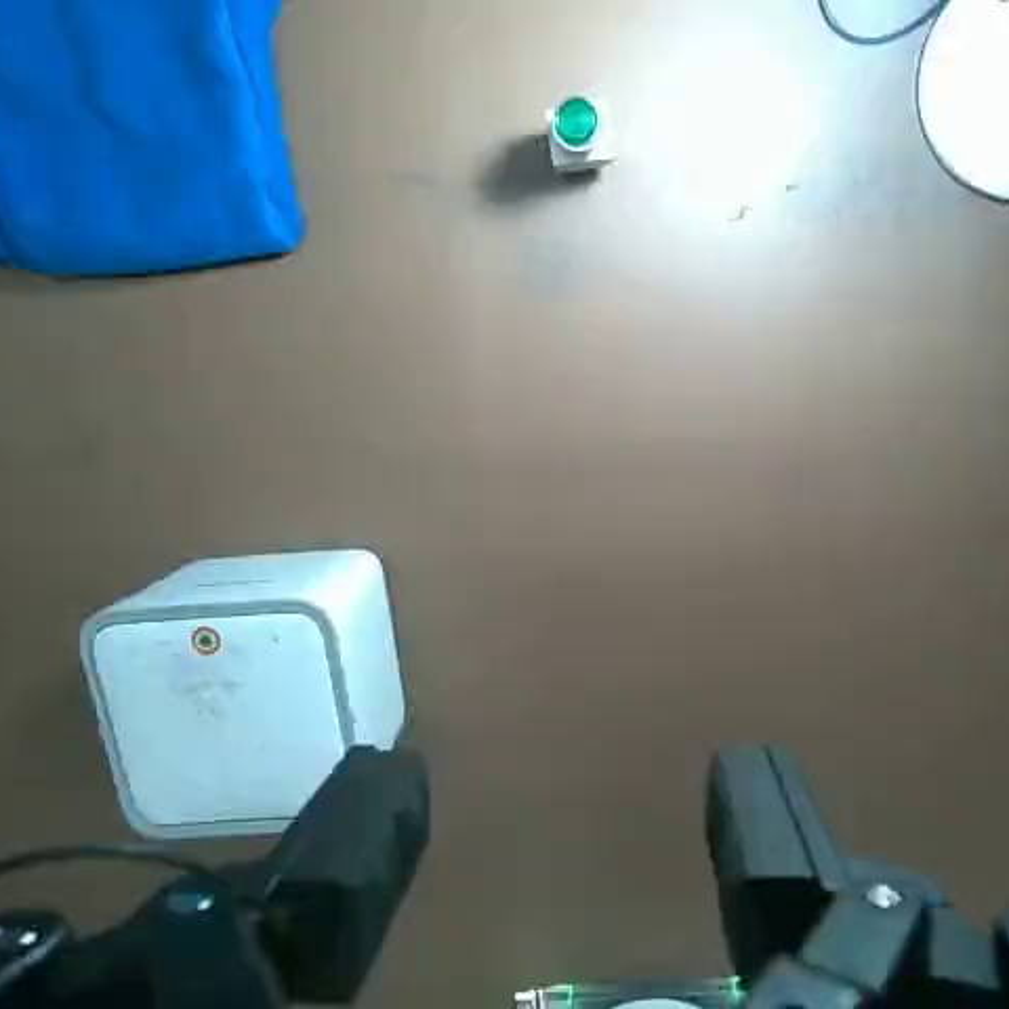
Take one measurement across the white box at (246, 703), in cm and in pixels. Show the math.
True span ≈ 17.8 cm
Edge pixels: (224, 559), (267, 831)
Span in pixels = sqrt((267 - 224)^2 + (831 - 559)^2) = 275 px
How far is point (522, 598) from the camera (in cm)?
57.8
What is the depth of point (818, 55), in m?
0.486
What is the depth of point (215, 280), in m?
0.520
